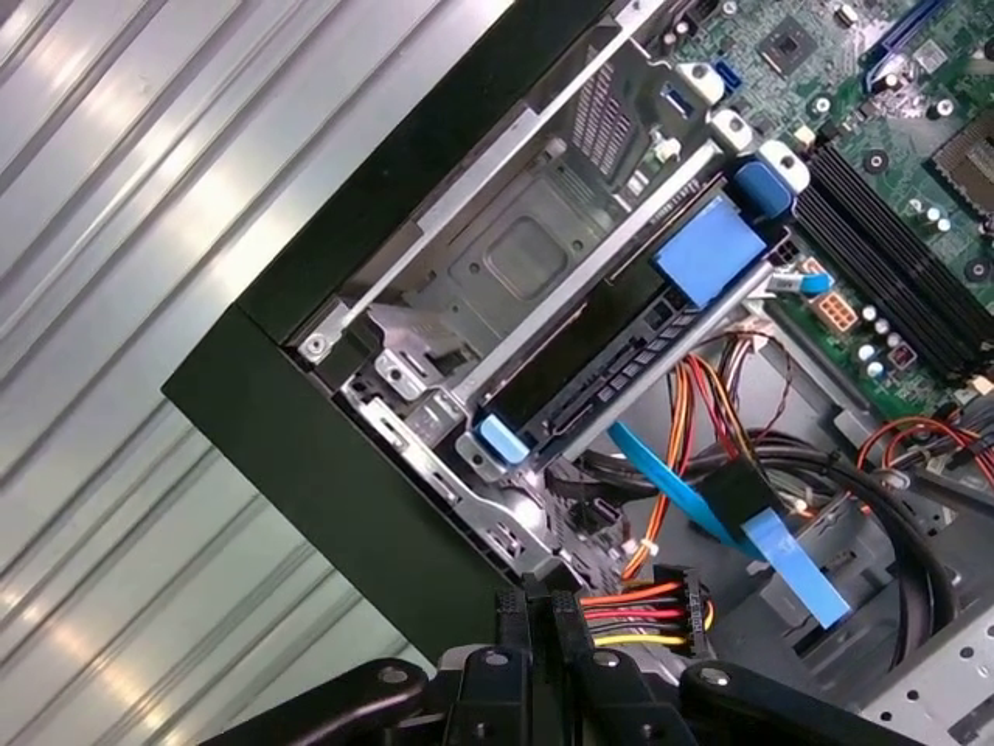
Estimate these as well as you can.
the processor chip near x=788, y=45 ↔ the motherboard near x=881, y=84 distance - 4.8 cm
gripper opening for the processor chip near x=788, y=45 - 2.3 cm
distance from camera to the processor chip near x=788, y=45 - 30.0 cm
